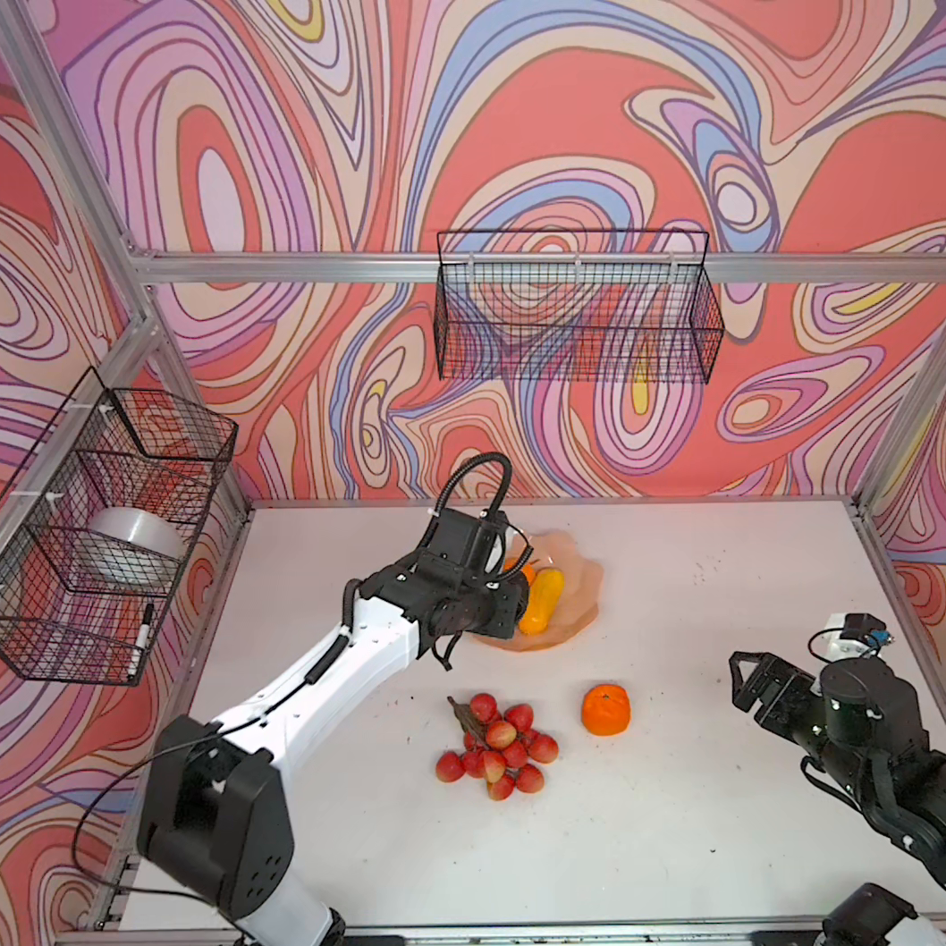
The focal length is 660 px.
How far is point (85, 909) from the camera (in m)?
0.82
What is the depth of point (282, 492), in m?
1.26
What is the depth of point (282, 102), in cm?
79.5
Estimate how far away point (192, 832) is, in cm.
45.4
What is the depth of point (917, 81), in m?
0.78
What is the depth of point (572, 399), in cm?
112.7
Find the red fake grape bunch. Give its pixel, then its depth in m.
(502, 748), 0.864 m
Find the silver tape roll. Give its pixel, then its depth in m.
(127, 536), 0.754 m
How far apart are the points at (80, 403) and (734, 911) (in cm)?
102.5
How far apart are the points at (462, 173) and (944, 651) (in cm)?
101.3
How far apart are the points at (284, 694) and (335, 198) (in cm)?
70.7
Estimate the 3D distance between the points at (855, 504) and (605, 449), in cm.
50.7
